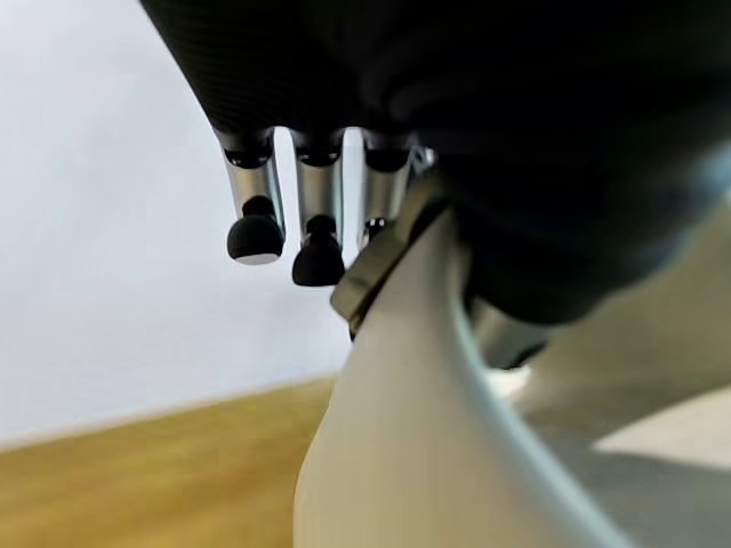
Q: Measured from the camera, is the surface at (223, 462) farther than the surface at (505, 461)?
A: yes
Q: Find the distance between the surface at (147, 499) and the surface at (297, 128).
A: 3.3 inches
Q: Distance of the surface at (297, 128) from camera < 2 inches?
A: no
Q: Estimate the camera's range to the surface at (436, 251).
A: 2.7 inches
Q: How far back from the lens is the surface at (265, 338)?
A: 6.7 inches
Q: Find the distance between the surface at (505, 461) and the surface at (223, 462).
A: 2.6 inches
Q: How far is the surface at (238, 410) from me, looking through this camera?
A: 3.6 inches
